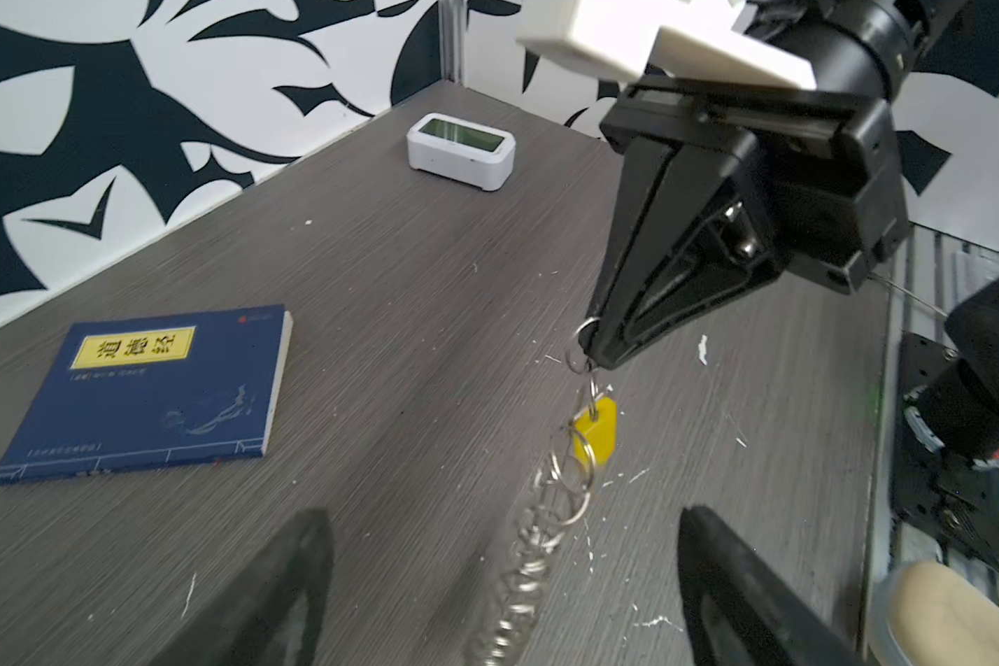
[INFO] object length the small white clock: 14.5 centimeters
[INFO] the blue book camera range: 38.8 centimeters
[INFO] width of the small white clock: 8.2 centimeters
